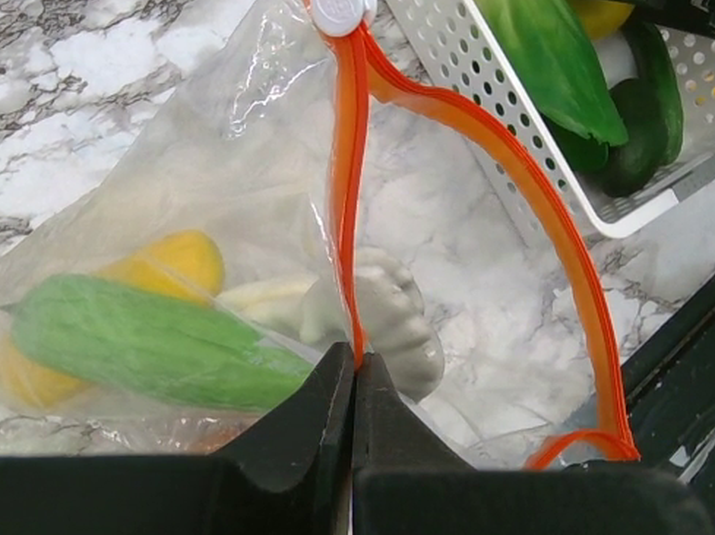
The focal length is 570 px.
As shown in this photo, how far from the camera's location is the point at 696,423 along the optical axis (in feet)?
1.360

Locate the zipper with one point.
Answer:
[492,157]

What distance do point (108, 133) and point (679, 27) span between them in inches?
14.98

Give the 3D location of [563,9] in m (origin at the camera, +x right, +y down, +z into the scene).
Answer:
(0.130, -0.163, 0.362)

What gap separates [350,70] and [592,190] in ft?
0.906

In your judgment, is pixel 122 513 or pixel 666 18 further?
pixel 666 18

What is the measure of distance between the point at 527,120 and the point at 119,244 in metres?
0.241

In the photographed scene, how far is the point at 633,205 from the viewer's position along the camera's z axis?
34.2 cm

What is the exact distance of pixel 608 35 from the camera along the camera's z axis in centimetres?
45.0

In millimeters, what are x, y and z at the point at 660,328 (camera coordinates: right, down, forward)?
(230, 46, 424)

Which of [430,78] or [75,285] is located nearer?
[75,285]

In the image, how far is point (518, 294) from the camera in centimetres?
39.4

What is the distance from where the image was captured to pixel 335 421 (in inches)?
3.65

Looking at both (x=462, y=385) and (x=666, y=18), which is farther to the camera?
(x=666, y=18)

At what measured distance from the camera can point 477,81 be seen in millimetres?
353

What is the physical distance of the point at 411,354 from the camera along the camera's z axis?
230 millimetres

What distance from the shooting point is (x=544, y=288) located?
400 mm

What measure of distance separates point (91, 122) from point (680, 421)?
1.474ft
